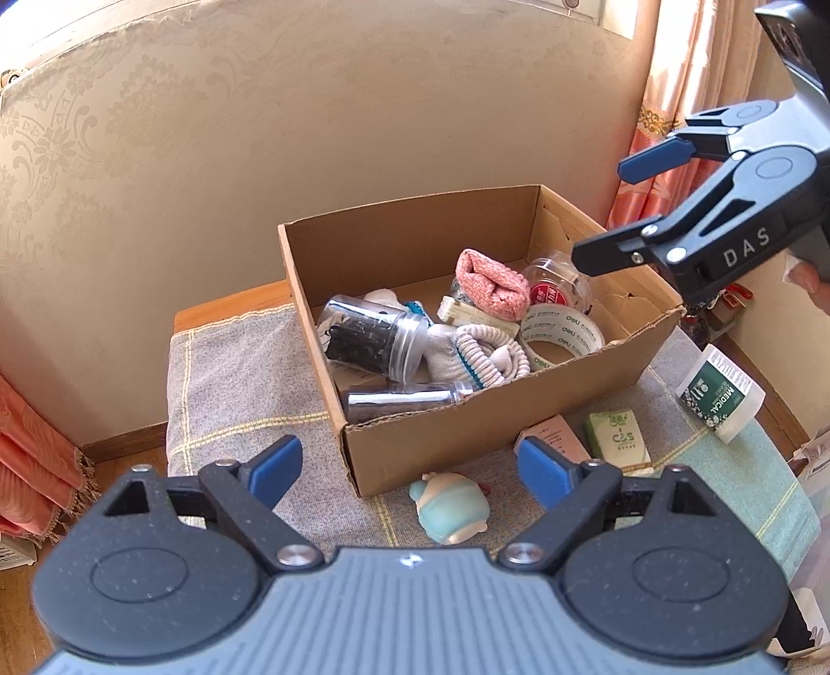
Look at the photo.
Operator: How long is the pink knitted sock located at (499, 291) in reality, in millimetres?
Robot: 64 mm
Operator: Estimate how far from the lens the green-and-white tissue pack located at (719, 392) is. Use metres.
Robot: 0.275 m
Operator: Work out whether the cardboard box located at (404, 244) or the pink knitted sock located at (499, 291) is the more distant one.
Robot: the cardboard box
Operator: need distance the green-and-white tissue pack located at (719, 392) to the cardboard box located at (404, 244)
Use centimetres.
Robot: 34.6 cm
